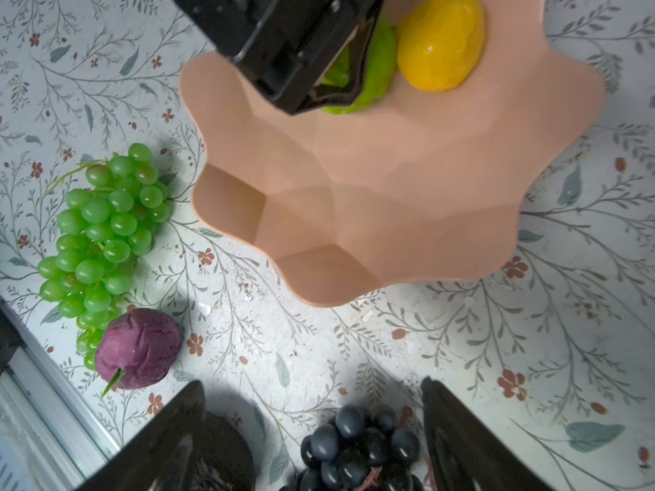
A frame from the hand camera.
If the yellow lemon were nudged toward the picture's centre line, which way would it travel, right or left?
left
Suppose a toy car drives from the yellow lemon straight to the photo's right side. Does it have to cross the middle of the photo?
no
